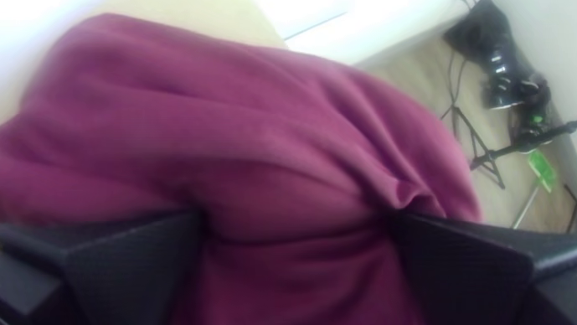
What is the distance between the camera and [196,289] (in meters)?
0.095

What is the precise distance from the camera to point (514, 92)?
983 millimetres

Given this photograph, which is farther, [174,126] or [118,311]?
[174,126]

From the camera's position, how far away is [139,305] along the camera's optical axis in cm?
6.5

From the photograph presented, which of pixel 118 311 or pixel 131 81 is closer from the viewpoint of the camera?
pixel 118 311

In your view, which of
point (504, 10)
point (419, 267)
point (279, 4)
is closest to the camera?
point (419, 267)

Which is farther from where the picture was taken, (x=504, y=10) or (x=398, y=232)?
(x=504, y=10)

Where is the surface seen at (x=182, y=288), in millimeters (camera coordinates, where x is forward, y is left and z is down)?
(92, 38, 46)

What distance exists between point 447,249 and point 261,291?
6.5 centimetres

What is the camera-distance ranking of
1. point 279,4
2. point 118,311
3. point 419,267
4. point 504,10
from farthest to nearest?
point 504,10
point 279,4
point 419,267
point 118,311

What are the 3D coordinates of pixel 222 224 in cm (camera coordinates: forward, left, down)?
(9.9, 2.4, 2.2)

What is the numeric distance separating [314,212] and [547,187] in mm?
1530

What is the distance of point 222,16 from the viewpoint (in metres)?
0.130

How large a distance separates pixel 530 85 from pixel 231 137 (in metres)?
1.498

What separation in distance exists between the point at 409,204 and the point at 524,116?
4.601ft

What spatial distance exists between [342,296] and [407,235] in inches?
1.30

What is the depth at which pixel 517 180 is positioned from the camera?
990 millimetres

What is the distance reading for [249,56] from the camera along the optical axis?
0.100 meters

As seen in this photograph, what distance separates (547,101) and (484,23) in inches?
20.46

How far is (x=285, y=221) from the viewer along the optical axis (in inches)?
3.79

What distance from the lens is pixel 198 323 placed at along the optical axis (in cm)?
8.8

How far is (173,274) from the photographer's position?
0.276 feet

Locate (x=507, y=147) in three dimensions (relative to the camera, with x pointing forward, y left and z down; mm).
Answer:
(1001, -960, -53)
